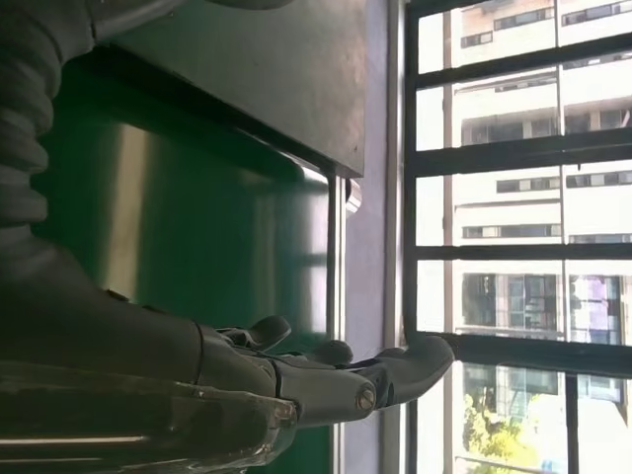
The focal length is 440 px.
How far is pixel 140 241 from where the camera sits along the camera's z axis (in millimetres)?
448

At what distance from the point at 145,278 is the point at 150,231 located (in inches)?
1.90

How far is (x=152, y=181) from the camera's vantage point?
46.0 cm

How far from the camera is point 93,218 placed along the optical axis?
0.41 m

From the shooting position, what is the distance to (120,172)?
1.408ft

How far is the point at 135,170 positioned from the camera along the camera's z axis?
443 millimetres

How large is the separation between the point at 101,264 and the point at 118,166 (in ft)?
0.31

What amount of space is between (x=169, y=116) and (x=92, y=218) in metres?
0.14

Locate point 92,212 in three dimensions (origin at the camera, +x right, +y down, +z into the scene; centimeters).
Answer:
(-20.0, -2.2, 40.5)

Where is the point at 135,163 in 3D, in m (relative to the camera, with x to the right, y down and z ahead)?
(-0.177, -0.073, 0.443)

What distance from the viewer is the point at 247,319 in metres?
0.59

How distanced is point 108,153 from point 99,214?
0.06 m

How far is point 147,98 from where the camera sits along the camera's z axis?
453 mm

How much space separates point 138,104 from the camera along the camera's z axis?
0.45 m

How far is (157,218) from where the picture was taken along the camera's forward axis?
467mm

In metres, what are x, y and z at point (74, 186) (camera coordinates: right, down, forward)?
(-0.208, -0.044, 0.391)
